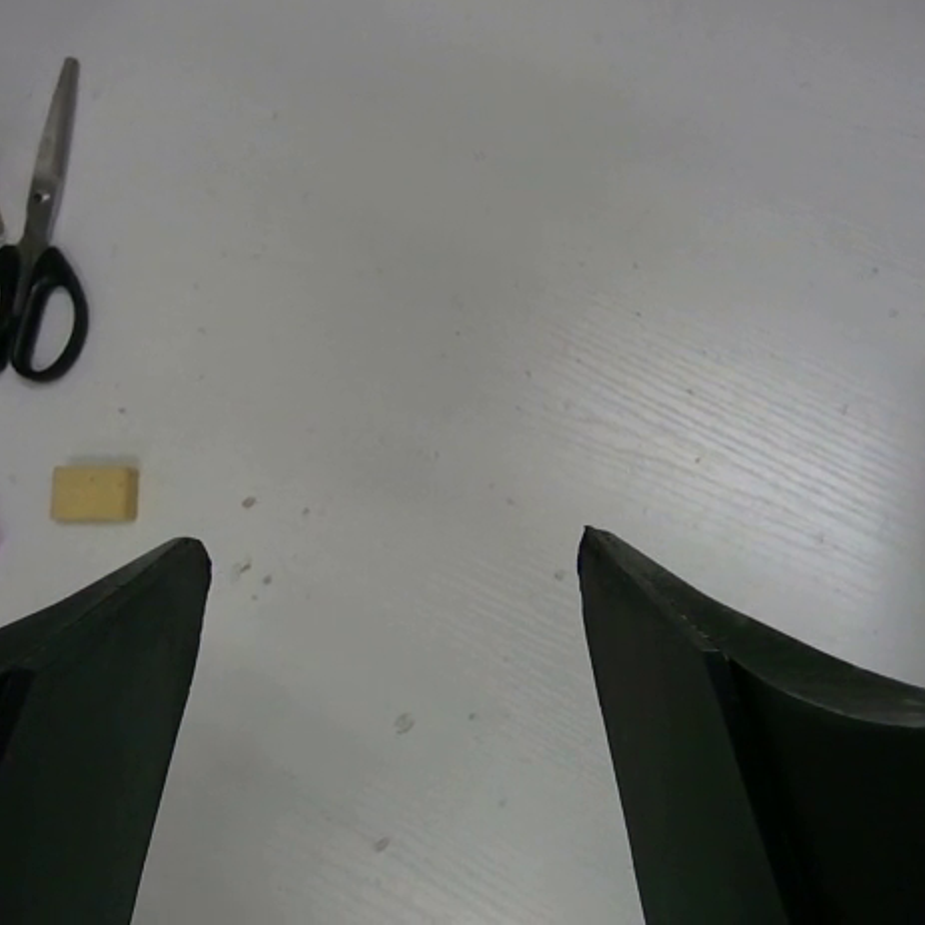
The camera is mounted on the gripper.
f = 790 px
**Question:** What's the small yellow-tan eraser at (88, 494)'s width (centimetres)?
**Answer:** Roughly 2.3 cm.

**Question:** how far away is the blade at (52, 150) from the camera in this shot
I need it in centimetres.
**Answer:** Maybe 35.9 cm.

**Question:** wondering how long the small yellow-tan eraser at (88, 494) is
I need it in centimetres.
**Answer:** I'd guess 3.5 cm.

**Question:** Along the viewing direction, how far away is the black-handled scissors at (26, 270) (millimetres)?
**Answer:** Roughly 347 mm from the viewpoint.

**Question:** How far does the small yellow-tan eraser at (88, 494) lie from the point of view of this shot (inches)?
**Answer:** Maybe 12.7 in.

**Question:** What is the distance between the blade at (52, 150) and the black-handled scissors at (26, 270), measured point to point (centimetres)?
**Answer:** The distance is about 5.9 cm.

